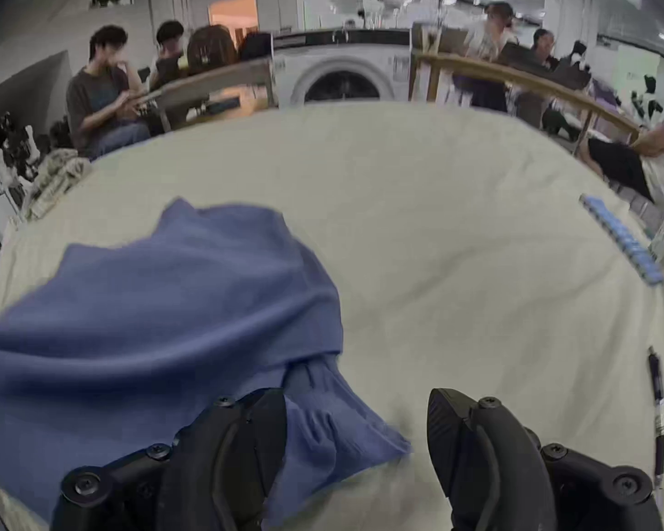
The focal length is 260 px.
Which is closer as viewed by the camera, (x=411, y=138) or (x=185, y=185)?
(x=185, y=185)

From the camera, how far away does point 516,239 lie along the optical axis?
0.751 ft

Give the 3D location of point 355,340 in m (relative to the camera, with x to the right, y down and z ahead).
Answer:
(0.016, 0.051, 0.173)

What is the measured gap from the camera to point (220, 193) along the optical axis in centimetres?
32.9

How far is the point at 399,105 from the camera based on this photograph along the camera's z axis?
62.4 cm

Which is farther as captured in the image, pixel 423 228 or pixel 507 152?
pixel 507 152

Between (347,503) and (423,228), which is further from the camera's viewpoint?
(423,228)

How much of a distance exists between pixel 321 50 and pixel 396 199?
1002mm

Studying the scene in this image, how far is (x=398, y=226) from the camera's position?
0.250 metres

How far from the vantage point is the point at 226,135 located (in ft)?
1.792

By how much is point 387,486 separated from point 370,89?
126.7cm

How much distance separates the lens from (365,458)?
10.9cm

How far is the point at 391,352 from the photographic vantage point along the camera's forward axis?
163 mm

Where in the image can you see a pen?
[660,423]

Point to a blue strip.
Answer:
(620, 243)

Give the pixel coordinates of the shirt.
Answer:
(146,306)

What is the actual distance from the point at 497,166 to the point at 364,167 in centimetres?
22.6

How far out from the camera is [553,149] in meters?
0.457

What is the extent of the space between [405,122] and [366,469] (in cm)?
59.3

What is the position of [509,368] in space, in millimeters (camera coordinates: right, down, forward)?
(122, 71, 143)
